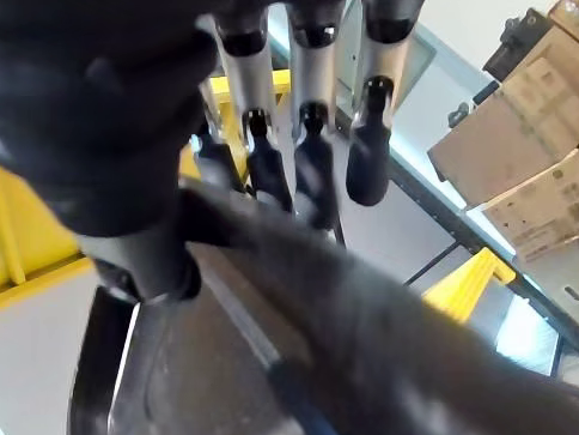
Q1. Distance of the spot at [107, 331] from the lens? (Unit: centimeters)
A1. About 20.1 centimeters

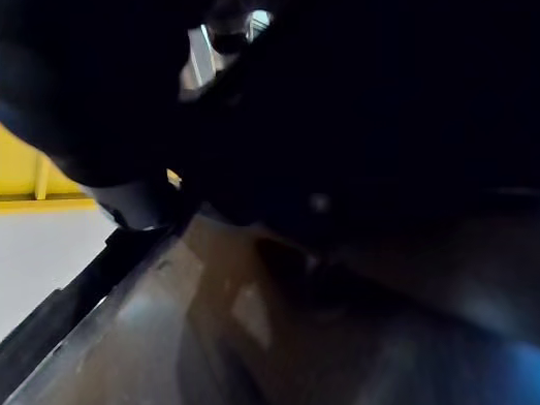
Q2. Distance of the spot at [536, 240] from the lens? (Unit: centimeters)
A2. About 9.0 centimeters

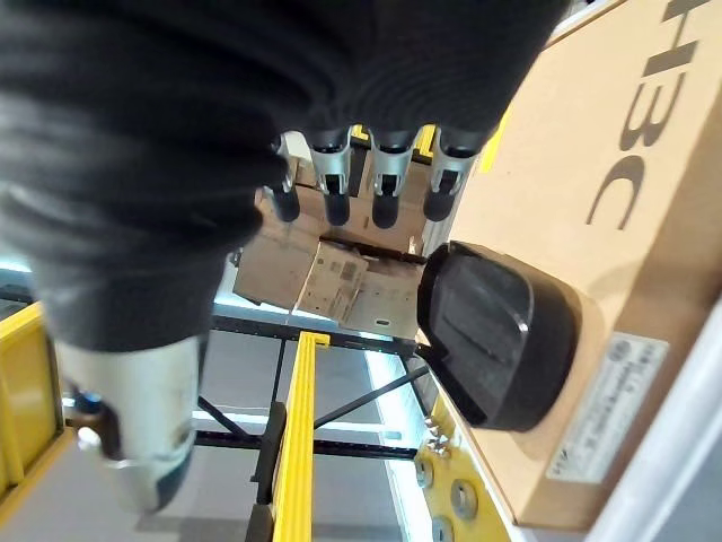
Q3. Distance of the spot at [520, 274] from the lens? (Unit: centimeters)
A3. About 28.3 centimeters

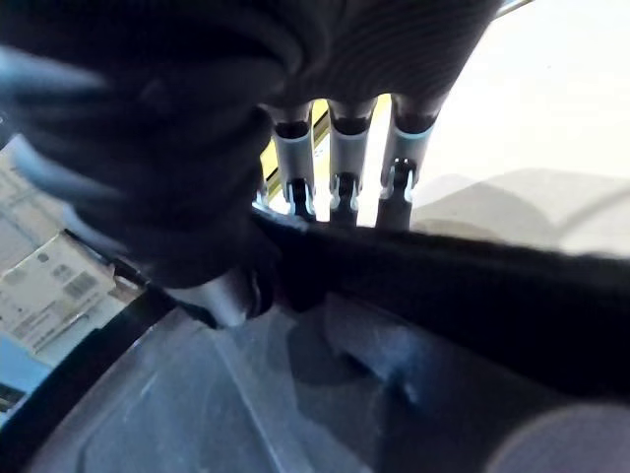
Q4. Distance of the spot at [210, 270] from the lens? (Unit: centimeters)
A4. About 9.4 centimeters

